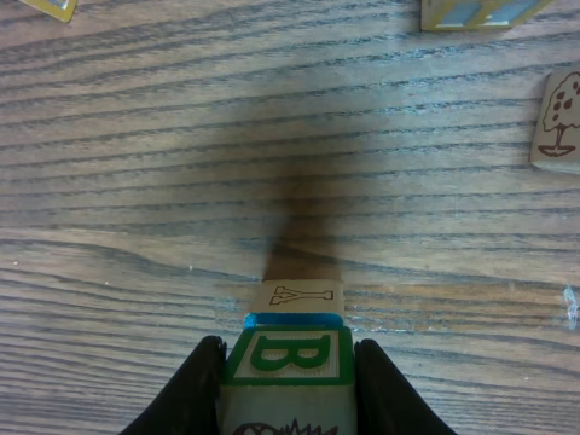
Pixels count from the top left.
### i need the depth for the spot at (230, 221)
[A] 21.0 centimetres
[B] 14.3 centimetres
B

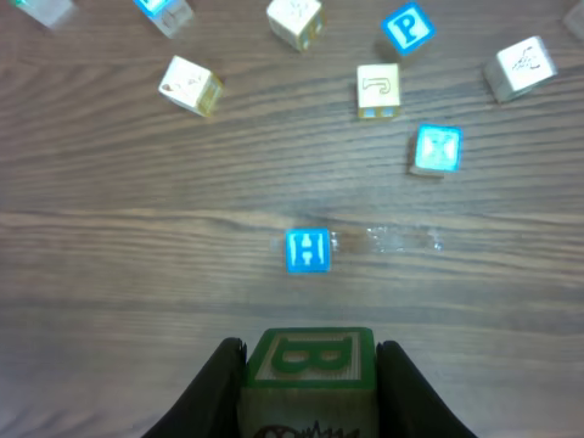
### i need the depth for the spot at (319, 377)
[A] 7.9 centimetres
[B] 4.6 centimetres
A

